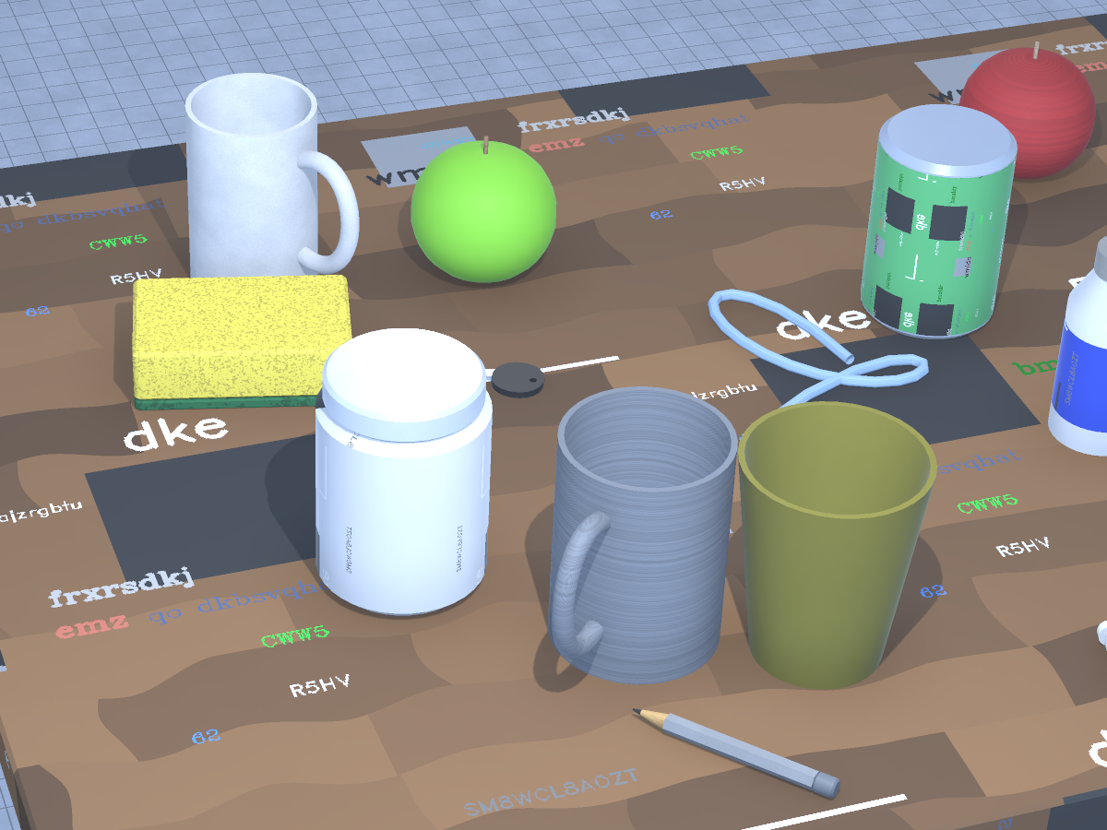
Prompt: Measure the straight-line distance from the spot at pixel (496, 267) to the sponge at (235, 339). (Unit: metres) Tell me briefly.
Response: 0.17 m or so.

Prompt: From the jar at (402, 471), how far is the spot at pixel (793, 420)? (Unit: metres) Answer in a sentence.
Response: It comes to 0.18 m.

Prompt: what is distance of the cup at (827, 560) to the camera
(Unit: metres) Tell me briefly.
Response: Depth: 1.37 m.

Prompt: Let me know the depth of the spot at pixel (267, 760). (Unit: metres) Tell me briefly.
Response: Somewhere near 1.38 m.

